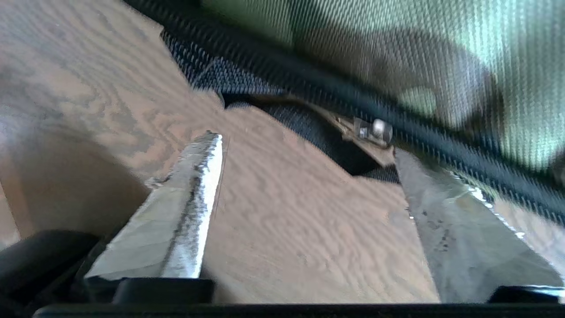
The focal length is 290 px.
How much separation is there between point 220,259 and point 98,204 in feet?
0.75

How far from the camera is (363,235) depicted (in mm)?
301

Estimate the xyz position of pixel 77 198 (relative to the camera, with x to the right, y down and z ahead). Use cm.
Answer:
(-35.2, 6.3, 48.0)

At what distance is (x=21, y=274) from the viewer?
12.34 inches

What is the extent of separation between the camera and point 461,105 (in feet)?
0.24

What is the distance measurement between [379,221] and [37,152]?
0.53m

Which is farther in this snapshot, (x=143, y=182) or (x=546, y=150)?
(x=143, y=182)

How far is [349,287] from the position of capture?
1.126 feet

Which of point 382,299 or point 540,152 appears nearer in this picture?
point 540,152

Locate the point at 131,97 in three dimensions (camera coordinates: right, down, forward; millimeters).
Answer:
(-179, -75, 332)

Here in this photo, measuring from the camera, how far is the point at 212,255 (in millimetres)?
414

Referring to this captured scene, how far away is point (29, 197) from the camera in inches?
21.19

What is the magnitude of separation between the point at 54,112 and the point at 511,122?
50.2 cm

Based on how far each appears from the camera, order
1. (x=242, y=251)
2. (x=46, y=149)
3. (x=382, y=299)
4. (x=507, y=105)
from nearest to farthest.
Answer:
(x=507, y=105) < (x=382, y=299) < (x=242, y=251) < (x=46, y=149)

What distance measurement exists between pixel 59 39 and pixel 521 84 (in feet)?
1.42

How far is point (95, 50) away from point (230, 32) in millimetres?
320

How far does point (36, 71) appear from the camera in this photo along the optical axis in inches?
14.58

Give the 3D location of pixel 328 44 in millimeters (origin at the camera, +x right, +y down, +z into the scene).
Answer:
(12, -32, 77)

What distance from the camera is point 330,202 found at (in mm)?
297

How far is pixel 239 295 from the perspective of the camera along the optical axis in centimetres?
43.7

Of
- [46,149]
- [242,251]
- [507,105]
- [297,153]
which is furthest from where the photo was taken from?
[46,149]

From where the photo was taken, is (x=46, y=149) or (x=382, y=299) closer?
(x=382, y=299)

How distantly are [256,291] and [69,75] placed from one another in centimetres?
38.2
